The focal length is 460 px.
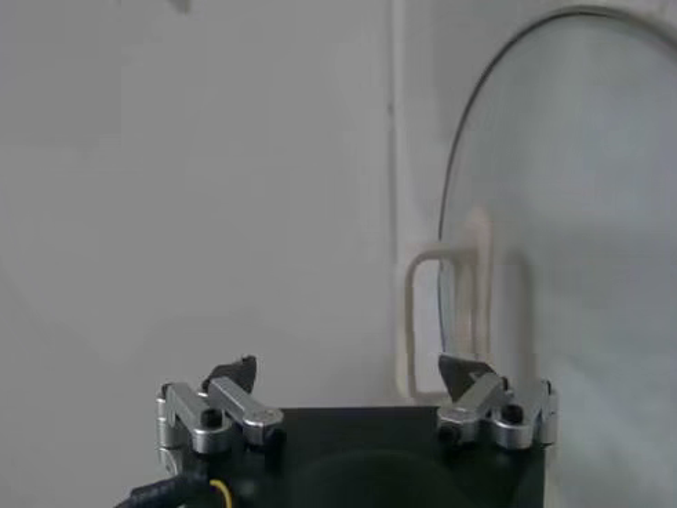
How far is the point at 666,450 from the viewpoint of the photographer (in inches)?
6.33

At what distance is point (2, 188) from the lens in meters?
0.523

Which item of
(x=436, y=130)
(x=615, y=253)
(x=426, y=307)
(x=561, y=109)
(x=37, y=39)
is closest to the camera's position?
(x=615, y=253)

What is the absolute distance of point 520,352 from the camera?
255 mm

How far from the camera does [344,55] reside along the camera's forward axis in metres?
0.550

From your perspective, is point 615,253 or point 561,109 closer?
point 615,253

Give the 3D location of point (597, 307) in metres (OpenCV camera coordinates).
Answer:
(0.107, 0.022, 0.192)

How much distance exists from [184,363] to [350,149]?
350 mm

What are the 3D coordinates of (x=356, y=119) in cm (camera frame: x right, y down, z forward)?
(2.1, -16.5, 56.4)

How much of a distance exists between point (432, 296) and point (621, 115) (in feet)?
0.922

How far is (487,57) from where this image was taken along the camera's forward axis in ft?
0.927

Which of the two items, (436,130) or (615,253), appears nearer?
(615,253)

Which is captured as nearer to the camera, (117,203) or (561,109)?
(561,109)

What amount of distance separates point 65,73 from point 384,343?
510 mm

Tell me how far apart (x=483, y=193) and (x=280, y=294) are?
35.1 centimetres

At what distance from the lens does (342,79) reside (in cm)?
55.5

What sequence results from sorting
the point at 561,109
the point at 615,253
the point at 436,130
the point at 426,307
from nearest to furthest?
the point at 615,253 < the point at 561,109 < the point at 436,130 < the point at 426,307

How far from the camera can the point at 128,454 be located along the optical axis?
1.959ft

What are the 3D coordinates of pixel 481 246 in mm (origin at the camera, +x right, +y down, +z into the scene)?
(91, -5, 294)

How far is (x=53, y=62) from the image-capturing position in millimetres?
508

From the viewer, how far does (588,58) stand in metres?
0.189

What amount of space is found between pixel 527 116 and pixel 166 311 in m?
0.484

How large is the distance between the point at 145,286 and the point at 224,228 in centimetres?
12.4
